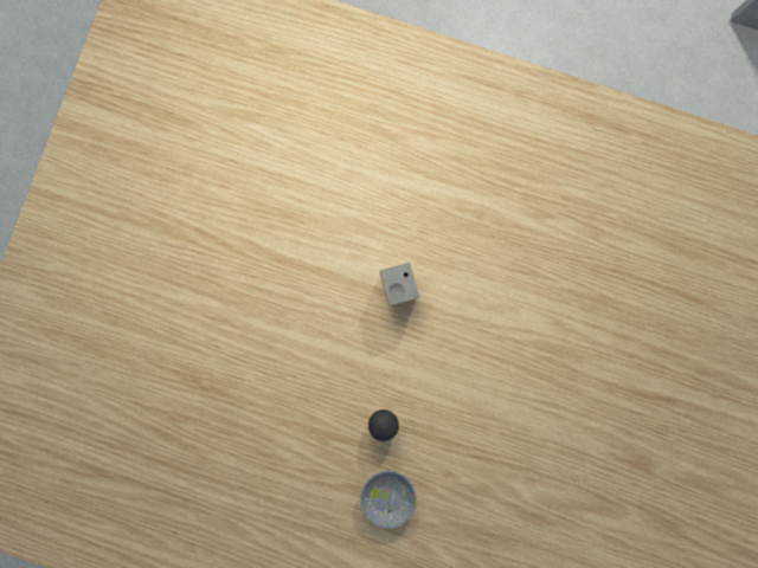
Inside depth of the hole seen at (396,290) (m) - 0.007 m
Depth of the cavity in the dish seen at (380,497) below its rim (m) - 0.021 m
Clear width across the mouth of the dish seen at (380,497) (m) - 0.095 m
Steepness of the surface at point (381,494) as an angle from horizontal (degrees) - 0°
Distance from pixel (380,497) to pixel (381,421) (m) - 0.156 m
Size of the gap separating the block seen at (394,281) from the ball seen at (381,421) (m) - 0.186 m
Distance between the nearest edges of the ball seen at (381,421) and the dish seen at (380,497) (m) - 0.052 m
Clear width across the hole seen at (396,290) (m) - 0.027 m
